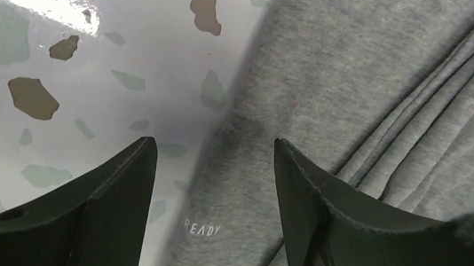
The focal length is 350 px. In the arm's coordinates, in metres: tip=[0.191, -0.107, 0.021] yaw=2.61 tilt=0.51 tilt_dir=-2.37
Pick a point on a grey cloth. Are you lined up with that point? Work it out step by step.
Grey cloth: pixel (380, 70)
Going straight down, the gripper lands at: (210, 131)
Error right in the picture ≈ 0.078 m
Error up in the picture ≈ 0.027 m
Picture right, in the arm's axes = (cos(yaw), sin(yaw)) = (cos(2.61), sin(2.61)) = (-0.862, 0.507)
Picture up, in the arm's axes = (-sin(yaw), cos(yaw)) = (-0.507, -0.862)
Move = error right × picture right + error up × picture up = 0.078 × (-0.862, 0.507) + 0.027 × (-0.507, -0.862) = (-0.081, 0.016) m
New position = tip + move = (0.191, -0.107) + (-0.081, 0.016) = (0.110, -0.091) m
Length of the move = √((-0.081)² + 0.016²) = 0.083 m
Lined up (within 0.02 m)? 0.083 ≥ 0.02, so no
